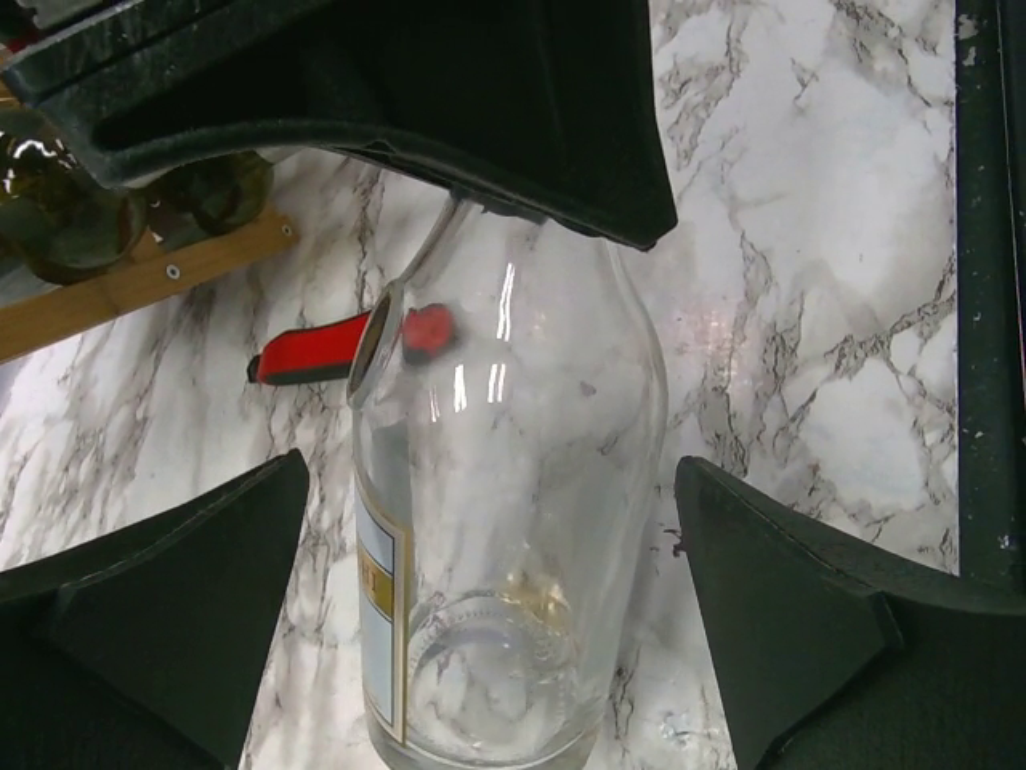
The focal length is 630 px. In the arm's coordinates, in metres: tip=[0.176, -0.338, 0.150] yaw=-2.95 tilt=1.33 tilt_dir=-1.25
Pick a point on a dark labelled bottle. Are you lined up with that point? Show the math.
Dark labelled bottle: pixel (204, 199)
Spot straight below the gripper: (650, 557)
Gap right in the picture ≈ -0.216 m
Gap up in the picture ≈ 0.203 m
Picture right, in the arm's axes = (cos(yaw), sin(yaw)) = (cos(-2.95), sin(-2.95)) = (-0.982, -0.190)
Picture up, in the arm's axes = (-sin(yaw), cos(yaw)) = (0.190, -0.982)
Move = gap right × picture right + gap up × picture up = -0.216 × (-0.982, -0.190) + 0.203 × (0.190, -0.982) = (0.251, -0.158) m
Target = tip + move = (0.176, -0.338) + (0.251, -0.158) = (0.427, -0.496) m
Distance to move = √(0.251² + (-0.158)²) = 0.297 m
Lined up (within 0.02 m)? 0.297 ≥ 0.02, so no
